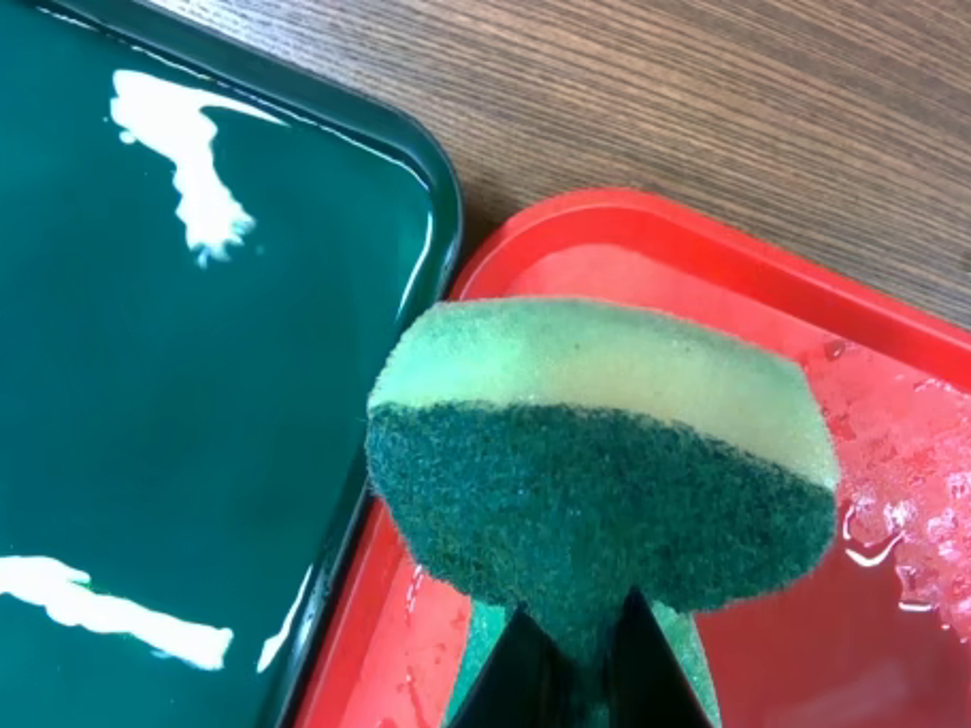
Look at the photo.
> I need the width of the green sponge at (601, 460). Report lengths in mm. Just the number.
50
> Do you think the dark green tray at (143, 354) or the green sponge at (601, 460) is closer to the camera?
green sponge
